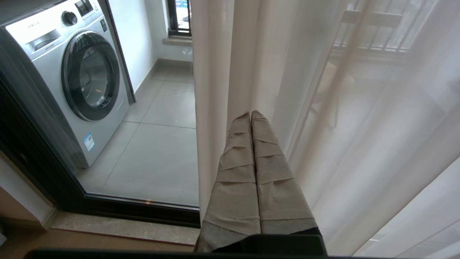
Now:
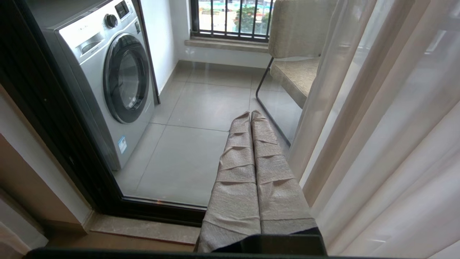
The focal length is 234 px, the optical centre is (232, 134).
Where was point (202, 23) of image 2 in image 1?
[180, 22]
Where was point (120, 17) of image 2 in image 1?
[82, 14]
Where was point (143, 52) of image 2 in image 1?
[112, 51]
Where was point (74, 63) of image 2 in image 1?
[25, 59]
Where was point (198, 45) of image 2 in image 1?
[176, 44]
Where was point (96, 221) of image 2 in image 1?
[58, 218]
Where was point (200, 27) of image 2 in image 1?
[178, 26]
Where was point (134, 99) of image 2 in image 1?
[103, 97]
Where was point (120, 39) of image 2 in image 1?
[81, 36]
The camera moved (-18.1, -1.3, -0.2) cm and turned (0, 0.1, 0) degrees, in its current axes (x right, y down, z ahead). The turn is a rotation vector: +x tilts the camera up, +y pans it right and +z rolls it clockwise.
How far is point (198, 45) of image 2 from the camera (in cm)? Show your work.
Same point in image 1: (176, 44)
Lens distortion: small
Corrected for the turn = (176, 44) rotated by (0, -0.1, 0) degrees = (176, 44)
Parallax in x = 176 - 198 = -22 px
Pixels from centre = 176 - 232 = -56 px
Depth = (focal length * move right - pixels from centre * move ahead) / parallax = (234 * (-18.1) - (-56) * (-0.2)) / (-22) = (-4235.4 - 11.2) / (-22) = -4246.6 / (-22) = 193.0 cm
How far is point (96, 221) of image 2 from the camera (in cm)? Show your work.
Same point in image 1: (58, 218)
Lens distortion: small
Corrected for the turn = (58, 218) rotated by (0, -0.1, 0) degrees = (57, 218)
Parallax in x = 57 - 96 = -39 px
Pixels from centre = 57 - 232 = -175 px
Depth = (focal length * move right - pixels from centre * move ahead) / parallax = (234 * (-18.1) - (-175) * (-0.2)) / (-39) = (-4235.4 - 35) / (-39) = -4270.4 / (-39) = 109.5 cm
